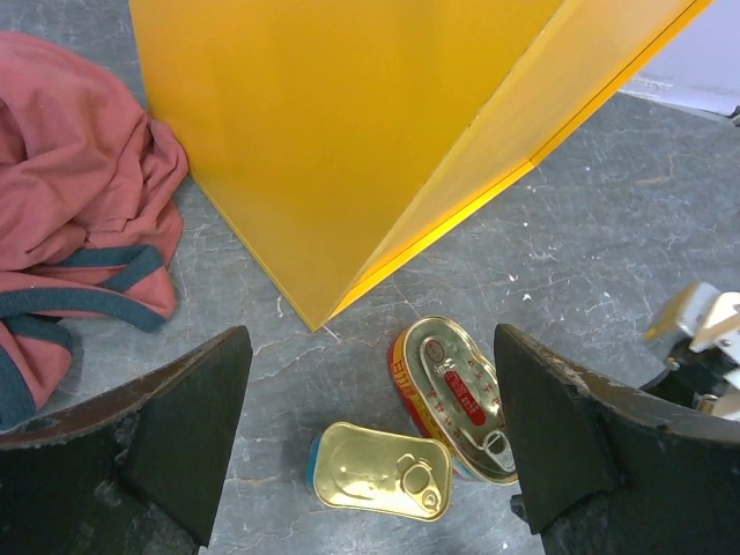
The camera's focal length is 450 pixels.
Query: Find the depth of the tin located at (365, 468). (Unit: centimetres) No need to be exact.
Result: 31 centimetres.
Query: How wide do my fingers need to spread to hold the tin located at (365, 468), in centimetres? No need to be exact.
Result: Something like 5 centimetres.
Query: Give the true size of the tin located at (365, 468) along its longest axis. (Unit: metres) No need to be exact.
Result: Approximately 0.10 metres.
